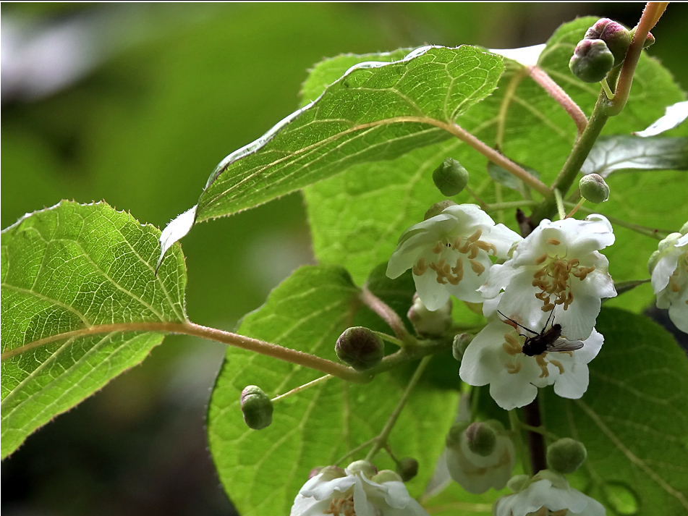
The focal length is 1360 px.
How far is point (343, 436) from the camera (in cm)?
21.7
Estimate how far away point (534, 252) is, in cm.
17.5
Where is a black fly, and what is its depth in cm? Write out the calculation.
Position in the image: (544, 337)
Endpoints: (498, 313), (579, 348)
Span in pixels = sqrt((579 - 498)^2 + (348 - 313)^2) = 88 px
Actual span: about 1.2 cm
Depth = focal length * actual span / span in pixels = 1360 * 1.2 / 88 = 18.5 cm
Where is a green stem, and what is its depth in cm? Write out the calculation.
Position in the image: (397, 409)
Endpoints: (368, 460), (428, 355)
Span in pixels = sqrt((428 - 368)^2 + (460 - 355)^2) = 121 px
Actual span: about 1.8 cm
Depth = focal length * actual span / span in pixels = 1360 * 1.8 / 121 = 20.2 cm
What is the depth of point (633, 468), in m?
0.212
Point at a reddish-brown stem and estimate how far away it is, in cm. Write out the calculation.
Position in the image: (559, 96)
Endpoints: (530, 65), (585, 127)
Span in pixels = sqrt((585 - 530)^2 + (127 - 65)^2) = 83 px
Actual span: about 1.2 cm
Depth = focal length * actual span / span in pixels = 1360 * 1.2 / 83 = 19.7 cm
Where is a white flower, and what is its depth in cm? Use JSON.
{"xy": [357, 514], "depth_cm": 18.9}
